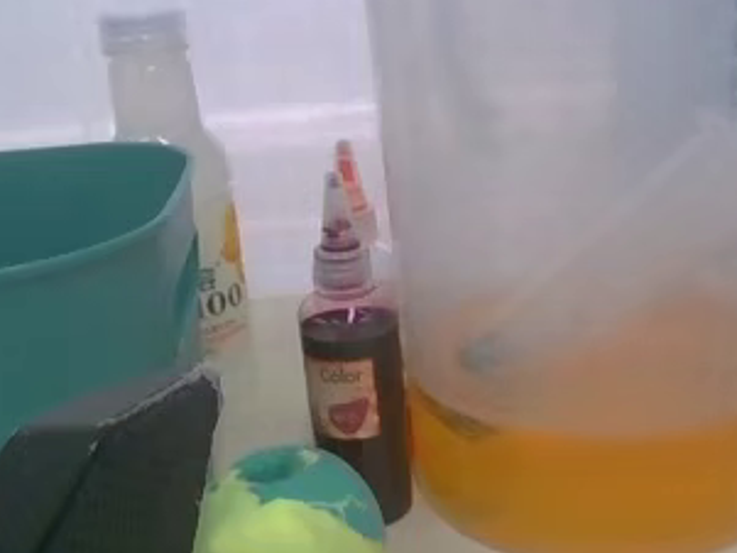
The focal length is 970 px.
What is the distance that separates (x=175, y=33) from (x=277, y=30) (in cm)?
19.4

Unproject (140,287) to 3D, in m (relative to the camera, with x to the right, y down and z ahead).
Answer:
(-0.062, 0.003, 0.272)

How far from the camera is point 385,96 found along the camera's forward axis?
1.160ft

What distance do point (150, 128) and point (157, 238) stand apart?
0.704ft

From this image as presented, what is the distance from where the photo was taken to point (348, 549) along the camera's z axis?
0.310 meters

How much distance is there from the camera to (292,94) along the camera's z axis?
0.664 m

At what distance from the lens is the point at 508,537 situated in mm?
364

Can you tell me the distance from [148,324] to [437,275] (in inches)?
4.36

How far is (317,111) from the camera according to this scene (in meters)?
0.667

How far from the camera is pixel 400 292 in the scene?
0.373 meters

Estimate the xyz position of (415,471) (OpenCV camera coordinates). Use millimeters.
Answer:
(20, 81, 403)

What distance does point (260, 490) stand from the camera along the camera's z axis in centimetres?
31.8

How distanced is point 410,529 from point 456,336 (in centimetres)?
9.5

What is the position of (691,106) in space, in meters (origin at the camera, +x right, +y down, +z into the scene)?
(0.100, -0.053, 0.292)

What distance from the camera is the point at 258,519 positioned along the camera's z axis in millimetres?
311

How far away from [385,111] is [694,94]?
0.372 ft

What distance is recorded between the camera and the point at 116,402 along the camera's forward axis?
0.276 ft

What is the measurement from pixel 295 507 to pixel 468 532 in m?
0.096
